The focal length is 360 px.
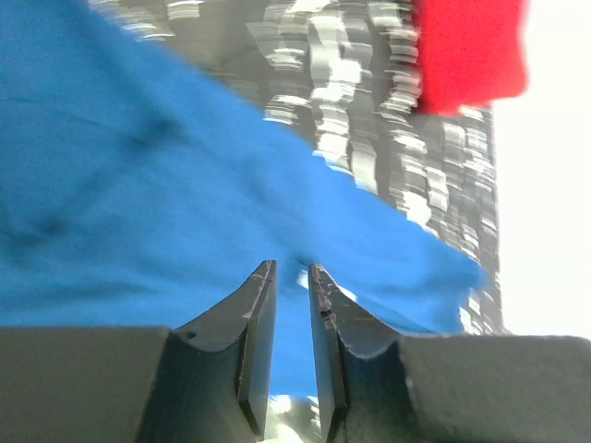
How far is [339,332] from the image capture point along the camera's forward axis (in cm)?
7.9

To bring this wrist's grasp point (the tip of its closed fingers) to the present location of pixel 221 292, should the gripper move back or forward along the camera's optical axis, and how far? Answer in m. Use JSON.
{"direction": "forward", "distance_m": 0.104}

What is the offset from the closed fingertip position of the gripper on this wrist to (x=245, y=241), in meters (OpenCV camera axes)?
(-0.036, -0.007, 0.118)

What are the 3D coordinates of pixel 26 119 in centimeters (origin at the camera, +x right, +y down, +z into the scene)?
(-13.5, -5.3, 17.8)

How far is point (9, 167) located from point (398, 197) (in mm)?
337

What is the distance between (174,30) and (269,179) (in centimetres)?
11.6

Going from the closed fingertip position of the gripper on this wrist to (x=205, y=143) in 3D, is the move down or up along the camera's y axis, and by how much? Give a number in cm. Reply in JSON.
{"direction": "up", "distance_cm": 7.3}

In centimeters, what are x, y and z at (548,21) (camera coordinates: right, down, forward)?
(37.5, -30.3, 53.1)

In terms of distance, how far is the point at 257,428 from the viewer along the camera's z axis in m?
0.090

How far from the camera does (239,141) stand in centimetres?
25.6

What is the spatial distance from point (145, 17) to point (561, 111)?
23.99 inches

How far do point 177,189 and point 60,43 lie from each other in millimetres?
95

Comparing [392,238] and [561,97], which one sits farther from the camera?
[561,97]

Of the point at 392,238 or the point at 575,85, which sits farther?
the point at 575,85

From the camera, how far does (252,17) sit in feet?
0.836

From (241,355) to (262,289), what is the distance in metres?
0.046

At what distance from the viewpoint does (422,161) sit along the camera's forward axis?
1.384ft

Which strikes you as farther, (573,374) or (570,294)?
(570,294)

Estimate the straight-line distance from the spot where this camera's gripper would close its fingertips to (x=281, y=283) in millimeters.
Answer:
150

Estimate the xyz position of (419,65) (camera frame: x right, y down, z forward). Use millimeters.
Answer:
(135, -175, 394)

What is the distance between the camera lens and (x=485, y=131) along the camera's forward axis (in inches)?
20.58

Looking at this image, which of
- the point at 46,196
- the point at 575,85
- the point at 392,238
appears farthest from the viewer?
the point at 575,85

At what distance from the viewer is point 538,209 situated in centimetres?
62.1

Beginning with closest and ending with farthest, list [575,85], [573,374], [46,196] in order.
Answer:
1. [573,374]
2. [46,196]
3. [575,85]

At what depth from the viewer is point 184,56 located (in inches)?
8.90

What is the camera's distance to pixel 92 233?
0.200 m
